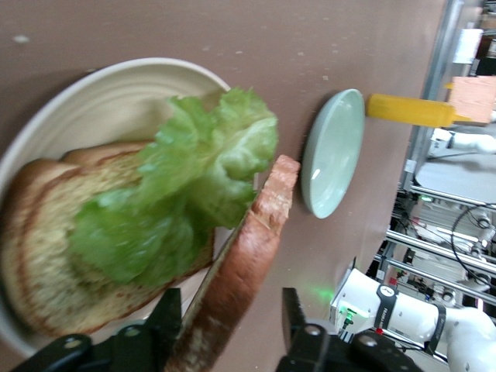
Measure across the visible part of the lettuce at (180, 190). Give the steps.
Real size ≈ 15.6 cm
Edge pixels: (109, 277), (257, 96)
Size in pixels = √((257 − 109)² + (277 − 96)²) = 234 px
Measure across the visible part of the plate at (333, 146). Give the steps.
Real size ≈ 19.4 cm
Edge pixels: (316, 215), (347, 90)
Size in pixels = √((347 − 316)² + (215 − 90)²) = 129 px
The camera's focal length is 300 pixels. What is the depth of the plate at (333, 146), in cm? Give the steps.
Depth = focal length × real size / size in pixels = 300 × 19.4 / 129 = 45.1 cm
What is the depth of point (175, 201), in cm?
18.1
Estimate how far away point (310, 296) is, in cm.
65.8
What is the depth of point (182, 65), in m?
0.185
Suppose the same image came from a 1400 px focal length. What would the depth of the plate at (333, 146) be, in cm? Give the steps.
Depth = focal length × real size / size in pixels = 1400 × 19.4 / 129 = 210.5 cm
